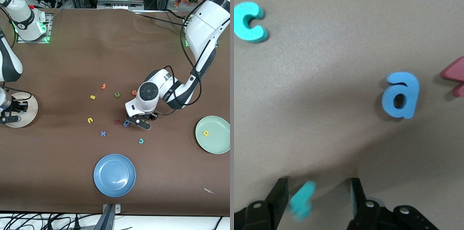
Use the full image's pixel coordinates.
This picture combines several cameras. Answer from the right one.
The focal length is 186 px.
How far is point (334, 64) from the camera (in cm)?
13.8
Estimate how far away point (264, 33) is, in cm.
13.0
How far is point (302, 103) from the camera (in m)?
0.143
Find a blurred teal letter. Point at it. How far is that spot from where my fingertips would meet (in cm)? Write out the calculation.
Where the fingertips would meet: at (318, 187), depth ≈ 16.4 cm
Blurred teal letter: at (303, 202), depth ≈ 14.4 cm
Ahead = object depth - fingertip depth = 14.4 - 16.4 = -2.0 cm
Right of the fingertips ≈ -1.1 cm
Down from the fingertips ≈ 0.4 cm
Total distance = √(ahead² + right² + down²) = √((-2.0)² + (-1.1)² + 0.4²) = 2.3 cm
